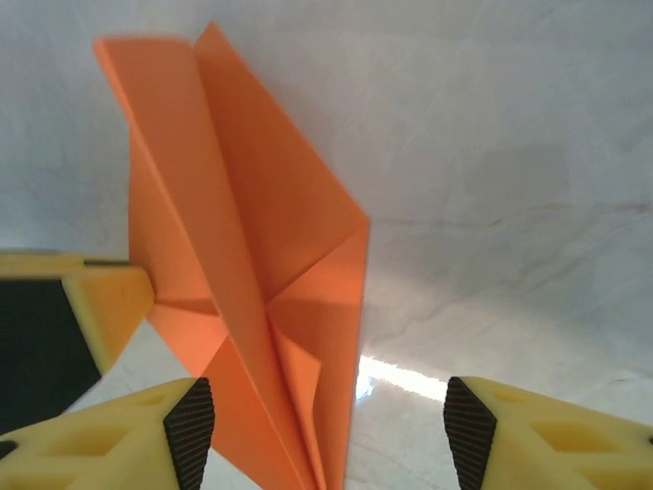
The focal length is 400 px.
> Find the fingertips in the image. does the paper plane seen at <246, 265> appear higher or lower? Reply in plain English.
The paper plane seen at <246, 265> is higher in the image.
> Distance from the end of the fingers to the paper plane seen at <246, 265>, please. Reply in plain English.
Straight-line range from the fingertips to the paper plane seen at <246, 265>: 7.0 cm.
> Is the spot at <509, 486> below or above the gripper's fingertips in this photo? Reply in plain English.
In the photo, the spot at <509, 486> is below the gripper's fingertips.
